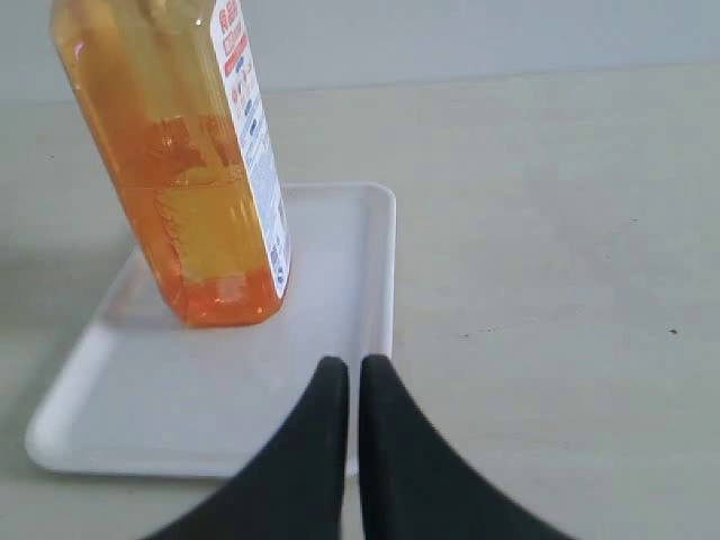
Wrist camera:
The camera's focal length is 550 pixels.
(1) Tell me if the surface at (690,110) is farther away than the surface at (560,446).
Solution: Yes.
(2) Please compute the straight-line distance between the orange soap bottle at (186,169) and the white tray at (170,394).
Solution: 13.3 centimeters.
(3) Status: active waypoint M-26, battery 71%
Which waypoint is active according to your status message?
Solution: The active waypoint is M-26.
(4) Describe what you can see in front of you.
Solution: A bottle of orange liquid with a printed label on its side stands in a shallow, pale tray on a light tabletop. The rest of the tabletop is mostly clear apart from a few small marks, and my gripper's fingers reach in from the bottom of the view.
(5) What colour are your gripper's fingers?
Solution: Black or very dark.
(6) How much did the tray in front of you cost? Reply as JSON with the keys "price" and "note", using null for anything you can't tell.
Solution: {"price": null, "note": "The price of the tray can't be told from the photo."}
